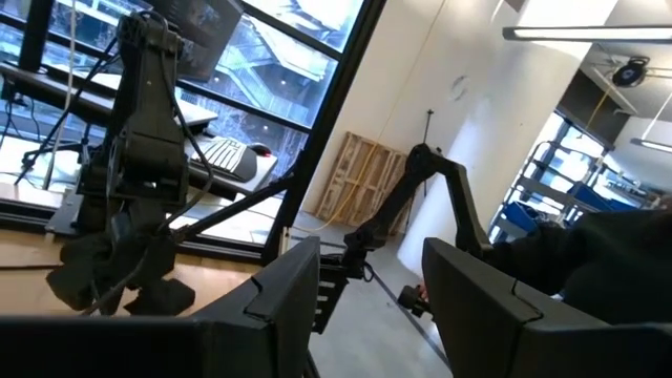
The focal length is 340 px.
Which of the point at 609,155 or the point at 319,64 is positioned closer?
the point at 319,64

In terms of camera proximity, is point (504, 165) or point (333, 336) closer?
point (333, 336)

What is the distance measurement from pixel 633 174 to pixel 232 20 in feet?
17.026

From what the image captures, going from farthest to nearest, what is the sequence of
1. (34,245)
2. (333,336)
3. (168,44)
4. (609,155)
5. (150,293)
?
1. (609,155)
2. (333,336)
3. (34,245)
4. (168,44)
5. (150,293)

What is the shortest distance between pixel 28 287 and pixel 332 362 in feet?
5.359

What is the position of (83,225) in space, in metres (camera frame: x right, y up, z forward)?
(-0.471, -0.060, 0.619)

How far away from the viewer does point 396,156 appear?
3.797 metres

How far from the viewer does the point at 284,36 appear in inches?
131.67

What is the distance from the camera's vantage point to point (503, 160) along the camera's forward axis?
3.299 metres

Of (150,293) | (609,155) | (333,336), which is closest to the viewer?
(150,293)

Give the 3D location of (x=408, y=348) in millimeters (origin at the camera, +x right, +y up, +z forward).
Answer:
(477, -1061, 2310)

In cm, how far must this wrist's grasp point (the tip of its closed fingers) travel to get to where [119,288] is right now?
36.7

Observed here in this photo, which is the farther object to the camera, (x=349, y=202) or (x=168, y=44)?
(x=349, y=202)

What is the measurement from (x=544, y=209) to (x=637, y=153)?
1.618 m

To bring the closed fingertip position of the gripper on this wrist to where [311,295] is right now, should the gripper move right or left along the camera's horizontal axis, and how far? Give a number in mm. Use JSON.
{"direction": "left", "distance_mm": 17}

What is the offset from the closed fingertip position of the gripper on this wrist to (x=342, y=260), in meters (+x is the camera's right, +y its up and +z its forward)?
(0.000, -0.172, 0.844)

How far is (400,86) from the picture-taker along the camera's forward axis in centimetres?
341.5

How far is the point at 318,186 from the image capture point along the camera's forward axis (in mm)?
3796

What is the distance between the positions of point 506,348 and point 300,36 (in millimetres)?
3708

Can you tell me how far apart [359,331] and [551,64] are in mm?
2903

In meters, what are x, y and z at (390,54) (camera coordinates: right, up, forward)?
(0.495, 1.348, 3.297)

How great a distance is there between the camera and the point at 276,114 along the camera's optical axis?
3565 millimetres

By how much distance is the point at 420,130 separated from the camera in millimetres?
3611

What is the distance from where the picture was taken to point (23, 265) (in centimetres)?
52.4

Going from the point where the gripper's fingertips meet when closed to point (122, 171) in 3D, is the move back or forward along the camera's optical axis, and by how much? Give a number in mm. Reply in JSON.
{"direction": "forward", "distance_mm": 258}

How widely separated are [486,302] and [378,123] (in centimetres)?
356.8

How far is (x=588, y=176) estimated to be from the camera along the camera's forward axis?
4.460 m
